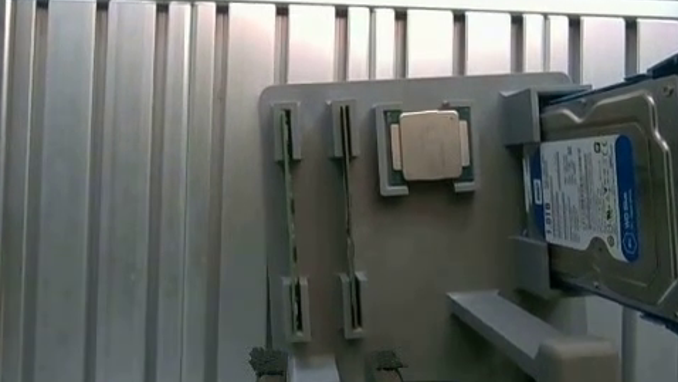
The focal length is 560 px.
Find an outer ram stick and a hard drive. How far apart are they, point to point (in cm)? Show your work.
Outer ram stick: at (290, 223), depth ≈ 34.3 cm
Hard drive: at (613, 202), depth ≈ 26.4 cm
Offset across the image ≈ 15.7 cm
Depth offset = 34.3 - 26.4 = 7.9 cm
Straight-line distance = √(offset across the image² + depth offset²) = √(15.7² + 7.9²) = 17.6 cm
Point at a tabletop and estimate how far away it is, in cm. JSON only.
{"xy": [132, 239], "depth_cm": 36.4}
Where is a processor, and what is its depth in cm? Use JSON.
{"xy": [431, 148], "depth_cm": 35.2}
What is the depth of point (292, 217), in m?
0.344
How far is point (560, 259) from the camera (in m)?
0.316
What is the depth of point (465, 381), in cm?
35.9
